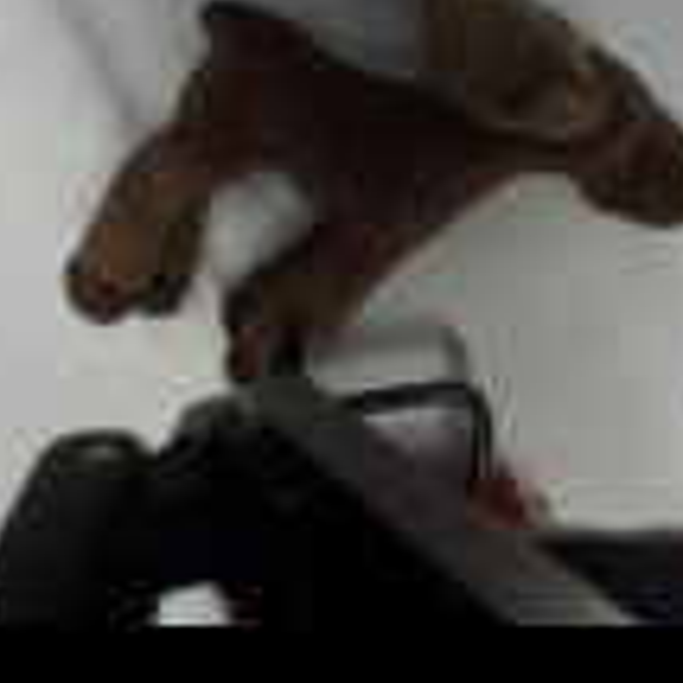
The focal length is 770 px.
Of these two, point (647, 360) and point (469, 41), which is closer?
point (469, 41)

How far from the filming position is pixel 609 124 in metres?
0.249

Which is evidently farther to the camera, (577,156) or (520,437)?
(520,437)

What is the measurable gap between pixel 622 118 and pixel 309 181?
109 mm

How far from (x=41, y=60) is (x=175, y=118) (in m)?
0.074

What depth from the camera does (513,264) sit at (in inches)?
12.58

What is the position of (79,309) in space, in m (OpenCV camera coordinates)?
(-0.093, -0.012, 0.280)

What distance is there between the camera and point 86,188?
0.312m

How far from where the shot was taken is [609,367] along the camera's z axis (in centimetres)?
33.6

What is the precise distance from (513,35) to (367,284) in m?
0.102

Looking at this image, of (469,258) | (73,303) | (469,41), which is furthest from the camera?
(469,258)

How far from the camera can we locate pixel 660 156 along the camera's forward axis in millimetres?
260

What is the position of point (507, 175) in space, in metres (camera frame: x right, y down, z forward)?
(0.060, -0.060, 0.270)

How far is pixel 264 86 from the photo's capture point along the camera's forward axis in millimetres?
257

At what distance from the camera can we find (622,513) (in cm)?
36.5

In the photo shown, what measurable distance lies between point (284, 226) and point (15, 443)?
0.157 m

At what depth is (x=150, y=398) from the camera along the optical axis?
348 millimetres

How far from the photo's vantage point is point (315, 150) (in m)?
0.262

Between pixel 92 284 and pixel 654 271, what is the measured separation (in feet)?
0.732

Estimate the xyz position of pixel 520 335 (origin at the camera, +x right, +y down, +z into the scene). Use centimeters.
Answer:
(7.7, -0.3, 33.2)

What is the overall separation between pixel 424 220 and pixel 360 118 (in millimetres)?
43

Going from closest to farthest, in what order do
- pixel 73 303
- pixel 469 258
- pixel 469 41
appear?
pixel 469 41, pixel 73 303, pixel 469 258

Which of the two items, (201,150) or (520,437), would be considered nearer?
(201,150)
